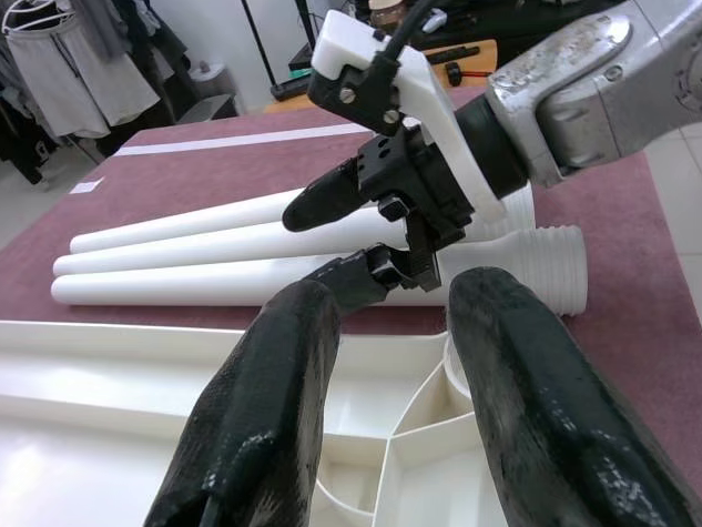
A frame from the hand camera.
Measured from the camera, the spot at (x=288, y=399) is 0.060 meters away.
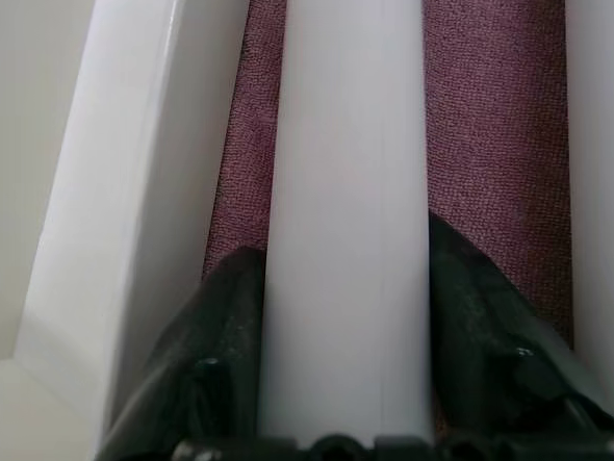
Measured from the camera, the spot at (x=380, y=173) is 0.078 meters away.
